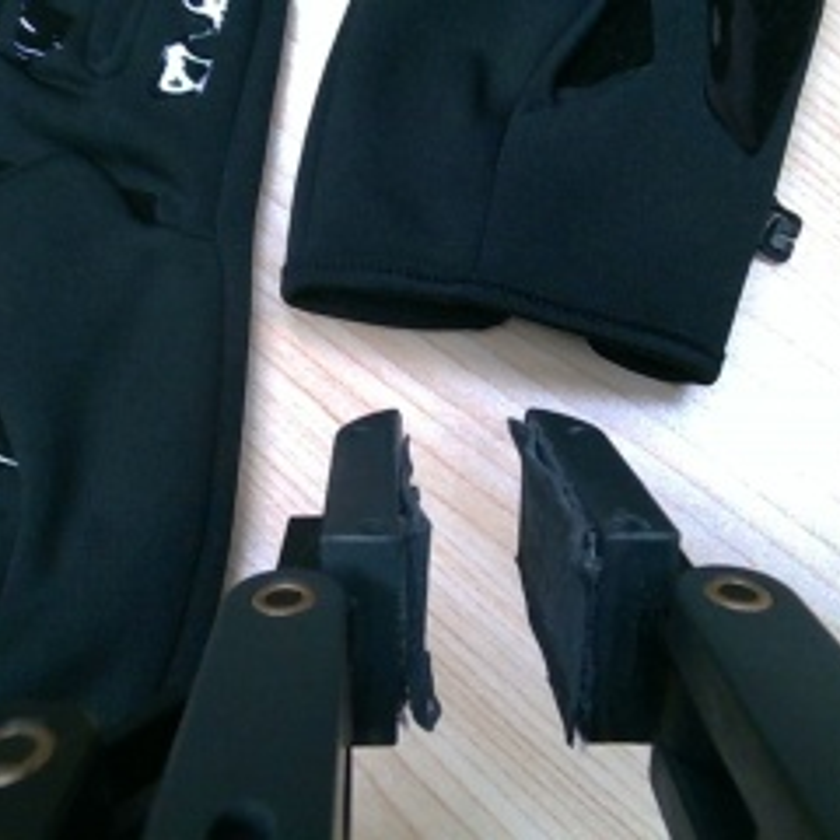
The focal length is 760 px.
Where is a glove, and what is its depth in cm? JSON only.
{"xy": [540, 159], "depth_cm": 15.0}
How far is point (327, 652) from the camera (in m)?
0.062
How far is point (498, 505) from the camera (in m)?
0.157
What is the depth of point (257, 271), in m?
0.167
